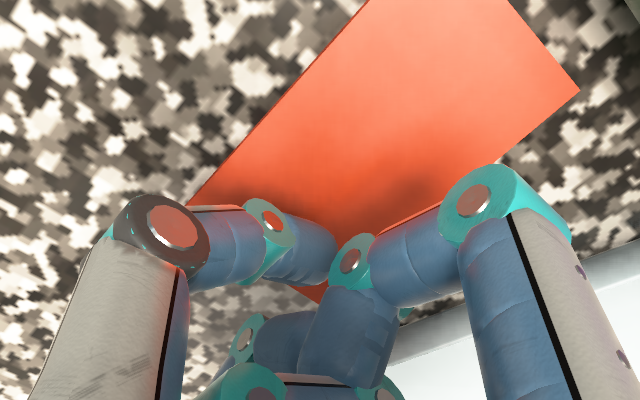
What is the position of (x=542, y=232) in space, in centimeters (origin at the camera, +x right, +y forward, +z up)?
(2.9, 6.2, -0.4)

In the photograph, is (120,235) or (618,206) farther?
(618,206)

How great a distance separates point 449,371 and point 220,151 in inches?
4.22

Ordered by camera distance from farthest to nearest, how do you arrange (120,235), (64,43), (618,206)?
(618,206)
(64,43)
(120,235)

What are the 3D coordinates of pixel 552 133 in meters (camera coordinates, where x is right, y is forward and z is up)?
(0.058, 0.118, 0.017)

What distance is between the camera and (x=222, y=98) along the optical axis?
108mm

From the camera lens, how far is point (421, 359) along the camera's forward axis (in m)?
0.156

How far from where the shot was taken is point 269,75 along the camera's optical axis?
0.106 metres

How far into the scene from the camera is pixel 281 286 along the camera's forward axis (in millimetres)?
140

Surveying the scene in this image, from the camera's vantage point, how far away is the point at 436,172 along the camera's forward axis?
0.118 m

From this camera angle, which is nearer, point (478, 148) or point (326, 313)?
point (326, 313)

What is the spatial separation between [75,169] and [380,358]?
0.085 meters

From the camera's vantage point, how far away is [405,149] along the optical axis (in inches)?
4.51

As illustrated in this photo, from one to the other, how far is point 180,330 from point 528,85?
0.091 metres

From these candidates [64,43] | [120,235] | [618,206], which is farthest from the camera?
[618,206]

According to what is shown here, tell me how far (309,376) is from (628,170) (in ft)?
0.336

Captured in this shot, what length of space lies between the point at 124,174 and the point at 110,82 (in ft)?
0.077

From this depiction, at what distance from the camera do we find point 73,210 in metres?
0.122

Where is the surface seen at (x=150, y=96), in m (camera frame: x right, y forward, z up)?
(-0.038, 0.107, 0.023)

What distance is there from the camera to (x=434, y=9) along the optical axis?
3.85 inches

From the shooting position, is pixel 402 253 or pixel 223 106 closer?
pixel 402 253

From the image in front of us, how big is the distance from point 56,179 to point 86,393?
84 mm

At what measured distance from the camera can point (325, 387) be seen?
2.97 inches
